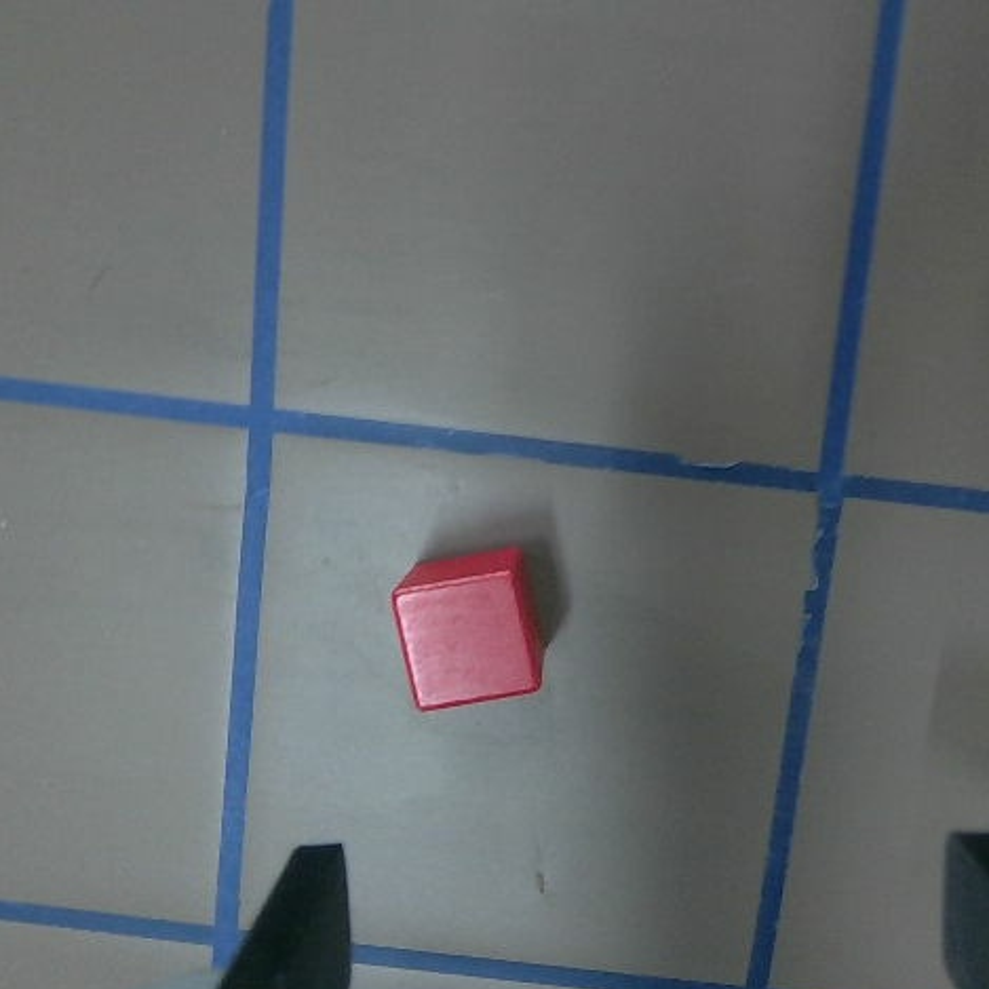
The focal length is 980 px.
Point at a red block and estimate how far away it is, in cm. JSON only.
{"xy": [464, 612], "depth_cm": 36.5}
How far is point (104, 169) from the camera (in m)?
0.387
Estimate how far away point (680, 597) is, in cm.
41.4
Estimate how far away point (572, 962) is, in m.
0.447
